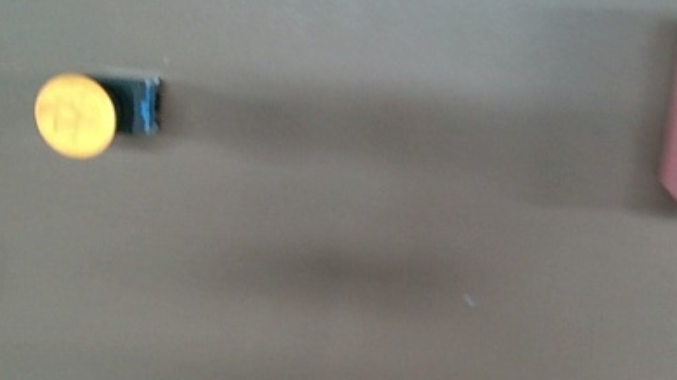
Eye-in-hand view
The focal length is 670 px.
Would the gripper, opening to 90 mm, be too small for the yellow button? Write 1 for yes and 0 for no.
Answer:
0
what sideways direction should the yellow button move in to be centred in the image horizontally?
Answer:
Right.
